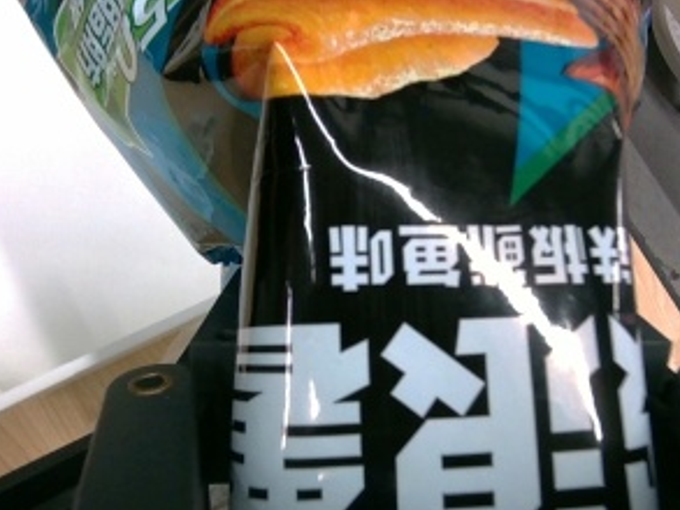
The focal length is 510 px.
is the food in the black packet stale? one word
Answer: Unknown
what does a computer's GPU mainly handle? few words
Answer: graphics and parallel computation
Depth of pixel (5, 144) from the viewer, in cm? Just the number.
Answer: 28.4
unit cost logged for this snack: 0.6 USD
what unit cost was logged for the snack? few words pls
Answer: 0.6 USD
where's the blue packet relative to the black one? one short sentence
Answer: The blue packet is behind the black one, to its left.
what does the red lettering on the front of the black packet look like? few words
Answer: The lettering is white, not red.
